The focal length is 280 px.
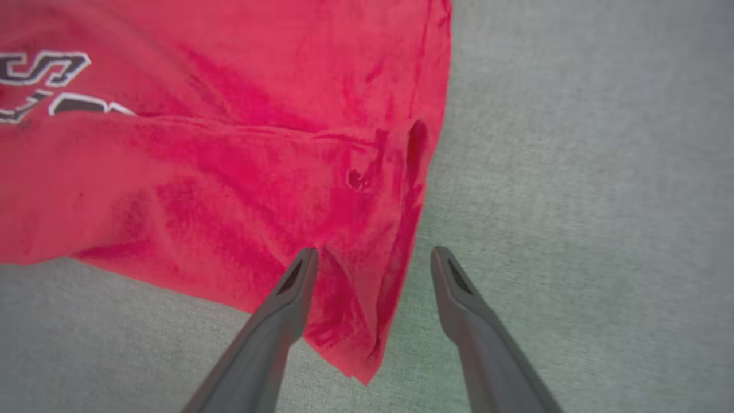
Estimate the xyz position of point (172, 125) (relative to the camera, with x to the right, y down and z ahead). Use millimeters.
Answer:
(-107, -44, 153)

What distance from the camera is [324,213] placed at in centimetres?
14.5

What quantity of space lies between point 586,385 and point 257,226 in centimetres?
19.5

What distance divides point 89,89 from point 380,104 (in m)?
0.177

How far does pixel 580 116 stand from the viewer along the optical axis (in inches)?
6.66

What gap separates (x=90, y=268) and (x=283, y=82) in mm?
164

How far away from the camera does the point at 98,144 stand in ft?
0.511

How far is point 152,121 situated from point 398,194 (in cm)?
14.3

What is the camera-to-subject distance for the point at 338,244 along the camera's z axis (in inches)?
5.47

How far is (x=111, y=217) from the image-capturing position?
15.2 cm

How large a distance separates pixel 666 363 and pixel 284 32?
28.5 centimetres

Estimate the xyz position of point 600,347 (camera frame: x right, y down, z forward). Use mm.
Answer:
(127, 77, 148)

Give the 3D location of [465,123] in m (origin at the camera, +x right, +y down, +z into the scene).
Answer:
(0.061, -0.050, 0.172)

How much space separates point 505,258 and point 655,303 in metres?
0.088

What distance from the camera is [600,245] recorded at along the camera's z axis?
15.5cm

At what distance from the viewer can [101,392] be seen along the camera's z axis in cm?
16.5

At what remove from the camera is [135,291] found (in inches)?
6.44

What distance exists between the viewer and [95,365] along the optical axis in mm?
165
